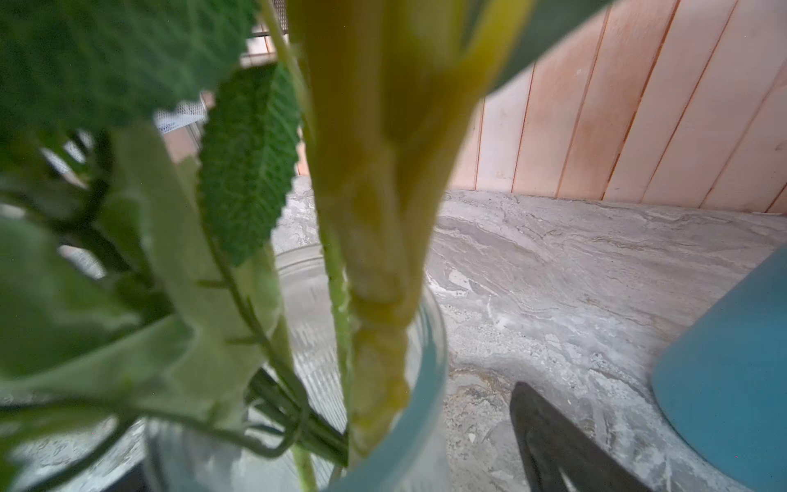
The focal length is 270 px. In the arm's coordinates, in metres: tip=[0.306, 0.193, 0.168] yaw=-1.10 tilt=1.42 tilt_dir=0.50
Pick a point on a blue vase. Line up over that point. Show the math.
Blue vase: pixel (698, 374)
Spot straight below the gripper: (371, 398)
Error right in the picture ≈ 0.203 m
Error up in the picture ≈ 0.051 m
Picture right, in the arm's axes = (cos(yaw), sin(yaw)) = (cos(-1.10), sin(-1.10)) = (0.454, -0.891)
Picture up, in the arm's axes = (-sin(yaw), cos(yaw)) = (0.891, 0.454)
Move = error right · picture right + error up · picture up = 0.203 · (0.454, -0.891) + 0.051 · (0.891, 0.454) = (0.138, -0.158) m
Target = tip + move = (0.306, 0.193) + (0.138, -0.158) = (0.444, 0.035) m
Length of the move = √(0.138² + (-0.158)²) = 0.210 m
Already lined up (within 0.02 m)? 0.210 ≥ 0.02, so no
